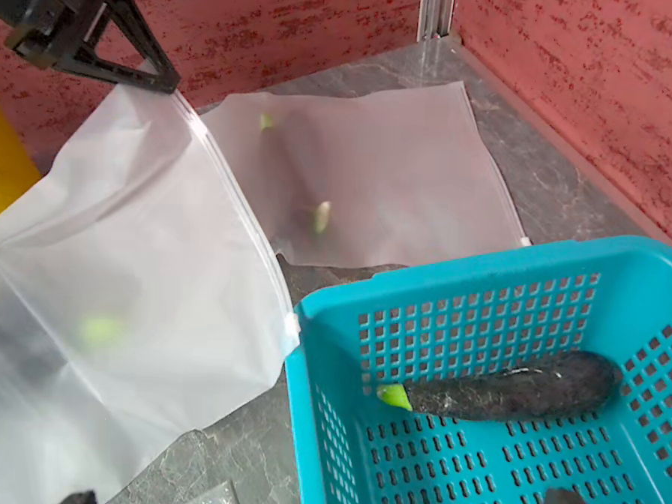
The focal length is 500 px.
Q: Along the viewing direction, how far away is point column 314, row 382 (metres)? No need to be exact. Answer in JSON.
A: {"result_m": 0.30}
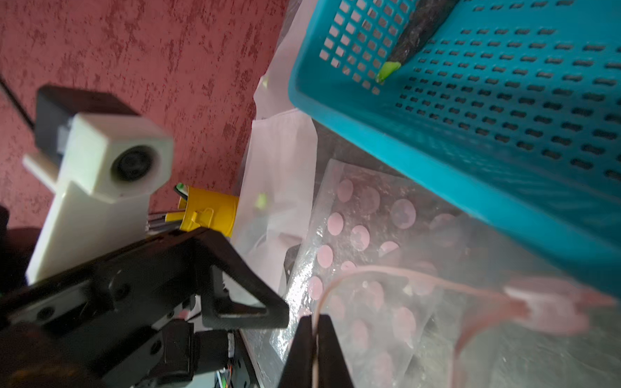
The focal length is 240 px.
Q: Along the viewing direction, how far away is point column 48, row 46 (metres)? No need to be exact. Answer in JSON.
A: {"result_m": 0.44}
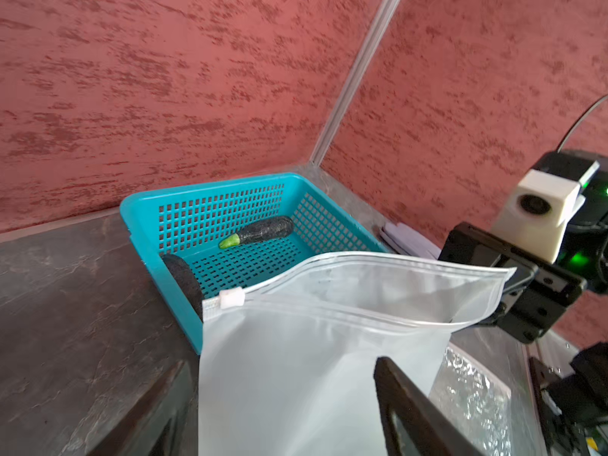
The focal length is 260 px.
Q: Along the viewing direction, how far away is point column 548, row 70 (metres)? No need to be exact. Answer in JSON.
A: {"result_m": 0.63}
